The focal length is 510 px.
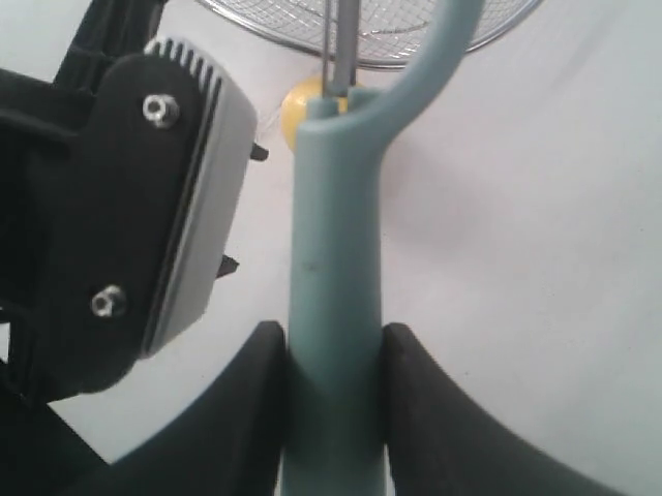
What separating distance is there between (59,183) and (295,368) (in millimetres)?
62

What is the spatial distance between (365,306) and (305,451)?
3.1 cm

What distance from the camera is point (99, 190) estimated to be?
0.11 m

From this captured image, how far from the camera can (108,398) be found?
0.34 metres

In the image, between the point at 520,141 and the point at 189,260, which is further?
the point at 520,141

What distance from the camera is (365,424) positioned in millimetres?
101

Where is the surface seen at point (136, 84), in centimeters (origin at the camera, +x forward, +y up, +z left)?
(10.0, 2.8, 3.8)

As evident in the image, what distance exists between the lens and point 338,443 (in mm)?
99

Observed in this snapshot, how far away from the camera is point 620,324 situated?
12.19 inches

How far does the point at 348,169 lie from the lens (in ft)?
0.32

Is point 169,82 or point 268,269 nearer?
point 169,82

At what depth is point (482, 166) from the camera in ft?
1.07

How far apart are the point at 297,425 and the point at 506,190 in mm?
259

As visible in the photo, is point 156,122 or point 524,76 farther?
point 524,76

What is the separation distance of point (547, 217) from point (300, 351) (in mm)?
262

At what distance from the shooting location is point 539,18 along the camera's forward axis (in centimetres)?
32.9

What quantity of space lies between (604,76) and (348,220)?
29.4cm

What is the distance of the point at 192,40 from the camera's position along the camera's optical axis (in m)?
0.36

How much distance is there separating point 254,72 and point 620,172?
0.24 meters

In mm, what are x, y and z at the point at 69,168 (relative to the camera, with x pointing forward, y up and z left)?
(106, 12, 54)

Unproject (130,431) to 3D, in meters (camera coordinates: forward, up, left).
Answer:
(0.338, -0.135, 0.131)
